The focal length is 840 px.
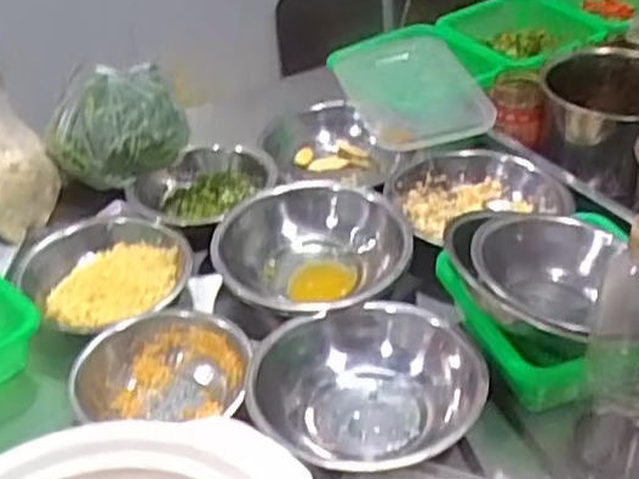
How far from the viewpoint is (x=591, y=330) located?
2.091 ft

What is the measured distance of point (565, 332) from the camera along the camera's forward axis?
2.085 feet

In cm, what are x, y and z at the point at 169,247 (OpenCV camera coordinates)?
(-15.1, 0.9, 84.4)

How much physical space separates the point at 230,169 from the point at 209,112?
7.87 inches

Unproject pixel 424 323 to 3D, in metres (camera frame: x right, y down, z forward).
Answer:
(0.090, 0.071, 0.720)

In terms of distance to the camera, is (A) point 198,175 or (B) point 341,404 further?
(A) point 198,175

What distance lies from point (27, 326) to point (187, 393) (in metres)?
0.148

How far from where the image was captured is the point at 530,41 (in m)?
1.112

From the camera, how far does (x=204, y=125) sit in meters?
1.122

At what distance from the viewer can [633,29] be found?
1133mm

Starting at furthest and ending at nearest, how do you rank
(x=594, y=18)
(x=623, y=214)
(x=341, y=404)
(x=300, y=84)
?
(x=594, y=18) > (x=300, y=84) > (x=623, y=214) > (x=341, y=404)

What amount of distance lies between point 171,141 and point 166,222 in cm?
12.9

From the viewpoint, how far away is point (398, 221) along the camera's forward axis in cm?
82.2

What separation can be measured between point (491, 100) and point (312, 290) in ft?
1.056

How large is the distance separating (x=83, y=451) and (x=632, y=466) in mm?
408

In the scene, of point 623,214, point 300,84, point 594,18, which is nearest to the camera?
point 623,214

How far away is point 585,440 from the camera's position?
25.29 inches

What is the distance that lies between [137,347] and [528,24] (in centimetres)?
70.9

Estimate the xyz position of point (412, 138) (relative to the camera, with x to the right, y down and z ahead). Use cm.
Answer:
(10.5, -11.3, 94.6)

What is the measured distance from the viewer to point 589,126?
0.923m

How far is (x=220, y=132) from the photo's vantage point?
3.744 ft

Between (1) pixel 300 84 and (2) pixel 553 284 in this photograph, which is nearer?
(2) pixel 553 284

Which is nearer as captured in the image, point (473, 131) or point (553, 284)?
point (553, 284)
